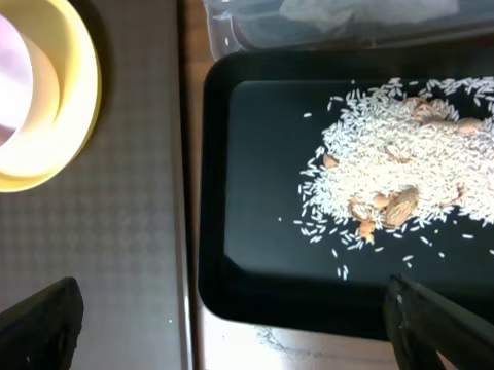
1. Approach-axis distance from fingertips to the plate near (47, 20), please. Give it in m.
0.251 m.
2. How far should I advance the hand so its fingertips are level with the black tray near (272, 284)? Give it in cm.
13.7 cm.
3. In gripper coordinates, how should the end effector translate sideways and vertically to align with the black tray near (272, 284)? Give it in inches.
Right 1.4 in and down 4.4 in.
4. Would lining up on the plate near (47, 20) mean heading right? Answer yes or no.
No.
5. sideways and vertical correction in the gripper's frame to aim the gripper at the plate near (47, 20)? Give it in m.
Left 0.158 m and up 0.081 m.
